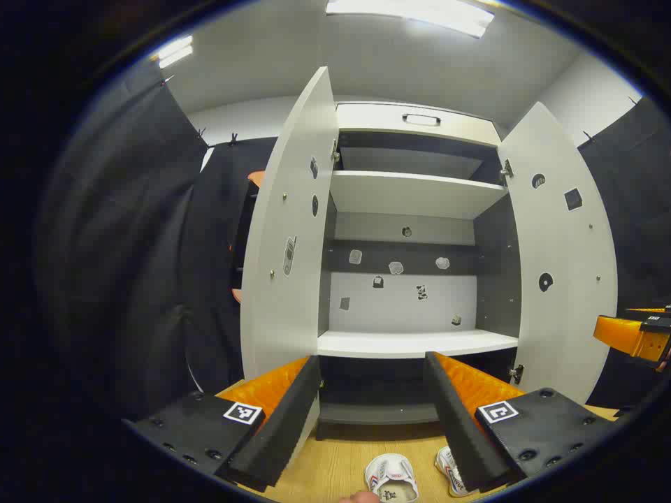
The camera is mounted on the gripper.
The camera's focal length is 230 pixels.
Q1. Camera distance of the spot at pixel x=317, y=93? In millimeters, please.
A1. 312 millimeters

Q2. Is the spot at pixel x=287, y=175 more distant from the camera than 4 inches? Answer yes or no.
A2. yes

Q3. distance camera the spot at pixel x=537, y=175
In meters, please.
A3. 0.30 meters

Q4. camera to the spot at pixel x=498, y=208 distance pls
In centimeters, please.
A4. 51 centimeters

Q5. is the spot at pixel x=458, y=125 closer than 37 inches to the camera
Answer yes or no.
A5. yes

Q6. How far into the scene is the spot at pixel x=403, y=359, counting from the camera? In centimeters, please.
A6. 64 centimeters

